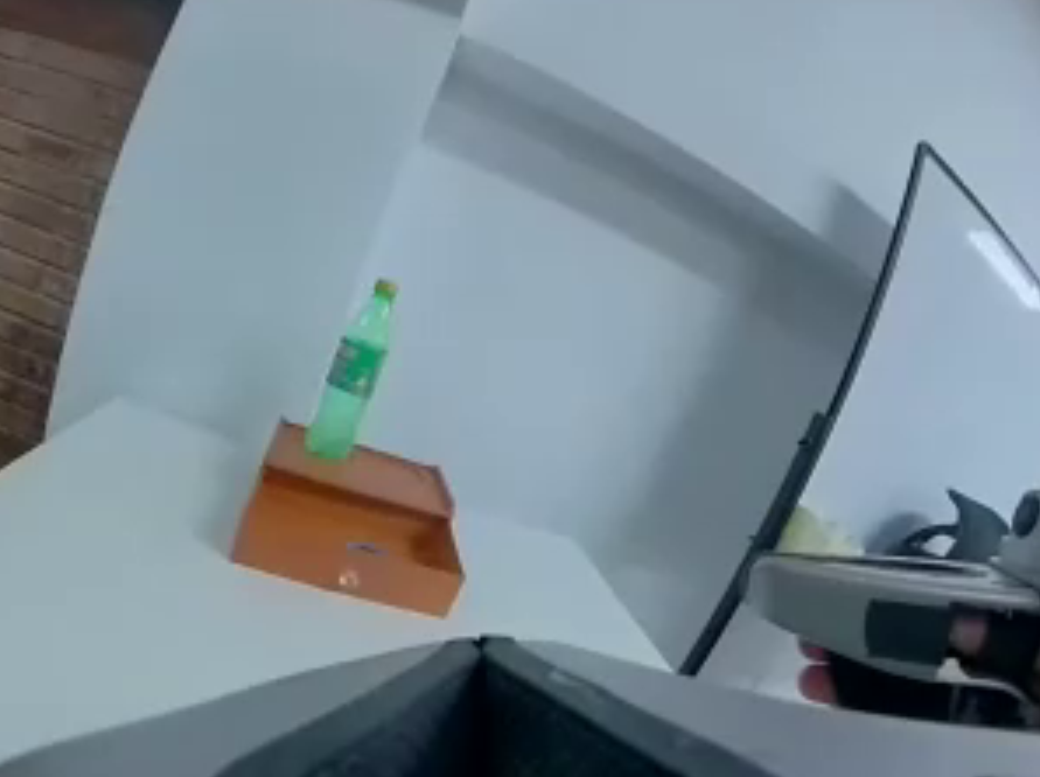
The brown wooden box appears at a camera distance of 25.3 in.
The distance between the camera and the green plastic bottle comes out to 25.0 in.
